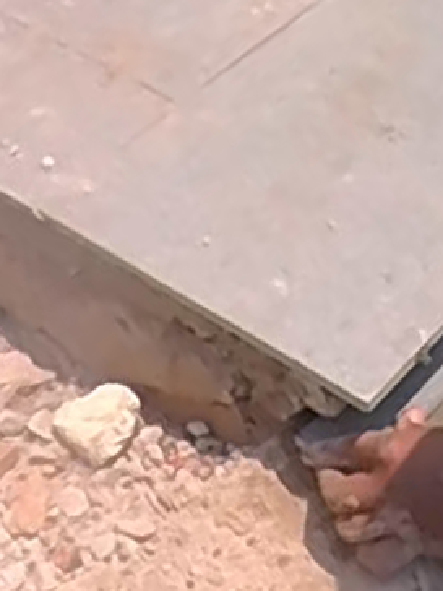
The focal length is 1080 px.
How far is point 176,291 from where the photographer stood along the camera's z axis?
74.5 centimetres

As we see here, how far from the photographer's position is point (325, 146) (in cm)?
84.4

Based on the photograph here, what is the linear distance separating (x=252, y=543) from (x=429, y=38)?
1.536 feet

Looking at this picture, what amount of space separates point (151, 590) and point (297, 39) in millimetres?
492

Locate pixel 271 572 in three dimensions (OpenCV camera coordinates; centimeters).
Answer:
(3.4, 18.6, 71.2)

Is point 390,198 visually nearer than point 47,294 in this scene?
Yes

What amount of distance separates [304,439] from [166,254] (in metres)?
0.164

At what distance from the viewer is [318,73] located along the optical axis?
2.980 feet

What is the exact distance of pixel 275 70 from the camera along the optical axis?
92.1 centimetres

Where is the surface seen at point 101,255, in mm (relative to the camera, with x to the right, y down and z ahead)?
(-86, -28, 787)

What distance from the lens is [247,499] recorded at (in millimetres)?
750

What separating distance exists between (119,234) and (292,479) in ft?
0.710

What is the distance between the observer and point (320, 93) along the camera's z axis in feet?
2.921

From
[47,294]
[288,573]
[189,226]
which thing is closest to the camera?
[288,573]

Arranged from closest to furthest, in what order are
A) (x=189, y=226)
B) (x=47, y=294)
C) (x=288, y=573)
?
(x=288, y=573) < (x=189, y=226) < (x=47, y=294)

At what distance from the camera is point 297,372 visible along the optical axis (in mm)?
702

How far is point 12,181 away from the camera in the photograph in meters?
0.848

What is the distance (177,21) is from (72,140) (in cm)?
17.8

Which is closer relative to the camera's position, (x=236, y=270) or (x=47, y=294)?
(x=236, y=270)

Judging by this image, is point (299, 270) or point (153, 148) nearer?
point (299, 270)

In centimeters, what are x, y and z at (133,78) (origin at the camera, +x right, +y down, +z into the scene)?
(-7.2, -17.9, 92.5)

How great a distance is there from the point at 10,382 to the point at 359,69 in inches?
15.42

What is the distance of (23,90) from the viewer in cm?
92.7
